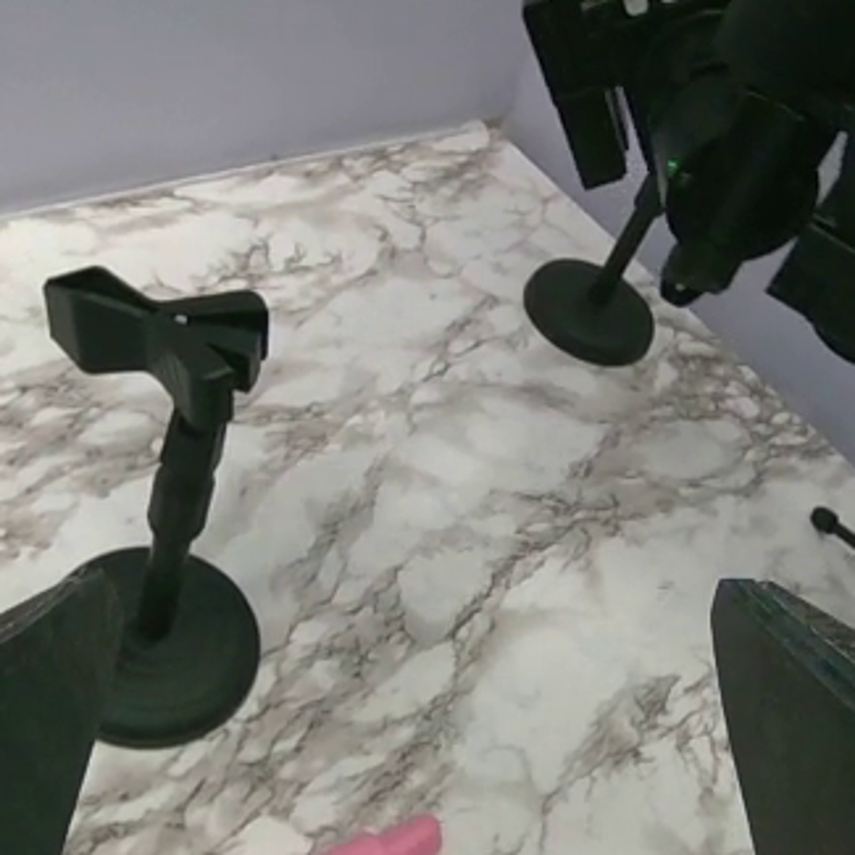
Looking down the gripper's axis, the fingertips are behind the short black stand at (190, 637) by 18.6 cm.
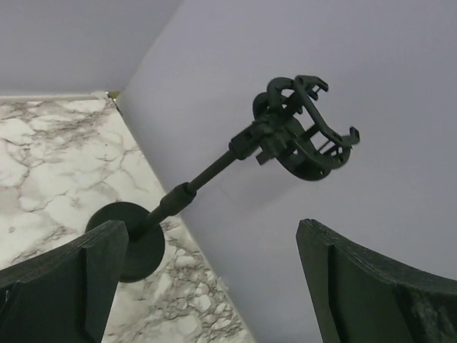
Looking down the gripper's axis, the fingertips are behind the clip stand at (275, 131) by 12.8 cm.
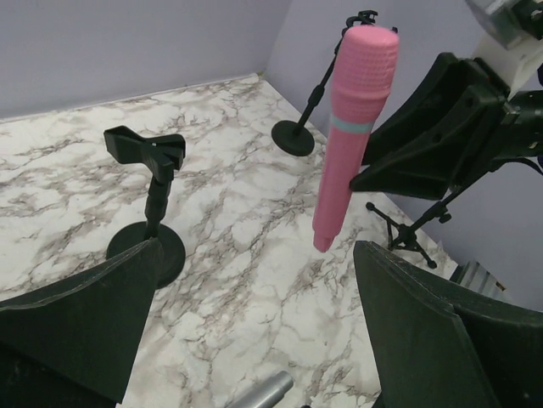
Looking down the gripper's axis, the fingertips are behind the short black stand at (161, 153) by 16.8 cm.
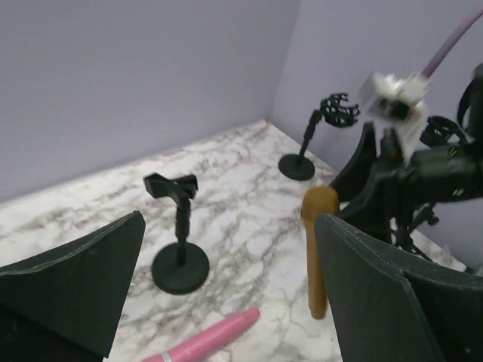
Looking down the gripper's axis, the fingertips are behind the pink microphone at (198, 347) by 1.5 cm.
